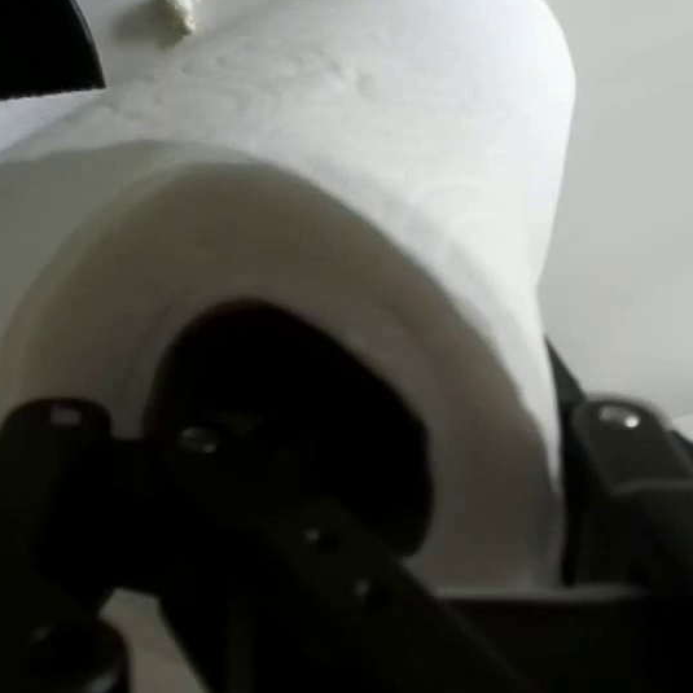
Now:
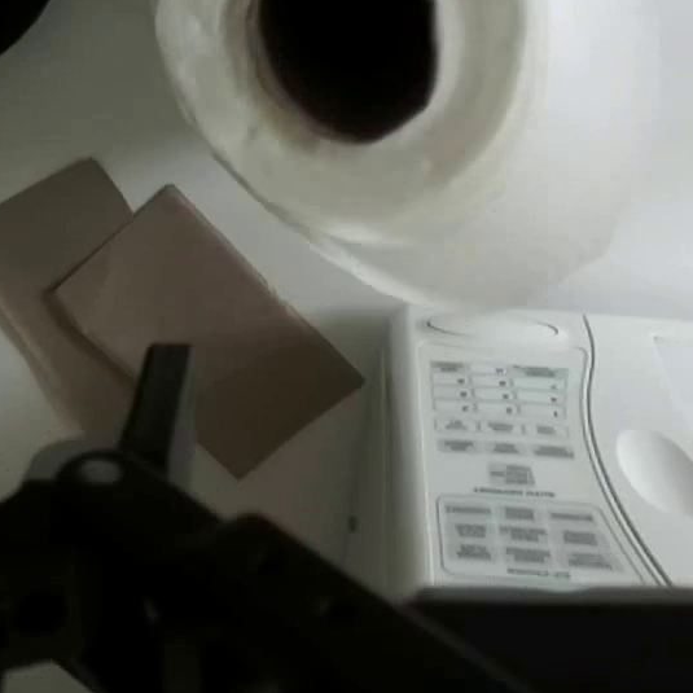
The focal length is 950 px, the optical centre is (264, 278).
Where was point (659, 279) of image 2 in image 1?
out of view
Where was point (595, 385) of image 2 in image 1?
out of view
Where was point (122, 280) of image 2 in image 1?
hidden
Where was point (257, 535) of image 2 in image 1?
on the gripper
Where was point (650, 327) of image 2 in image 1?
out of view
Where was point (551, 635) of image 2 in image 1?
on the gripper
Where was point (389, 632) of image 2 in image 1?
on the gripper
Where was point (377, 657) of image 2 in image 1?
on the gripper
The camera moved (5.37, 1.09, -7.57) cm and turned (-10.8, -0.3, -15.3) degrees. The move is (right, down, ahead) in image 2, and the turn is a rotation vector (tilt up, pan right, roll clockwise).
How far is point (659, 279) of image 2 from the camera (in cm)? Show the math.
In image 1: out of view, so can't triangulate
Depth by eye ≈ 50.6 cm
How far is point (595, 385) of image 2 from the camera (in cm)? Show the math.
In image 1: out of view, so can't triangulate
Depth by eye ≈ 43.0 cm
